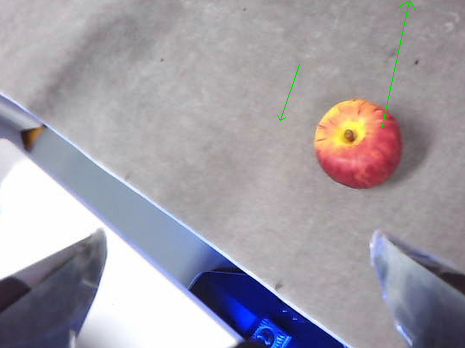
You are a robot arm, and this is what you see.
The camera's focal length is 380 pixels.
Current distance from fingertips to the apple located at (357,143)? 198 millimeters
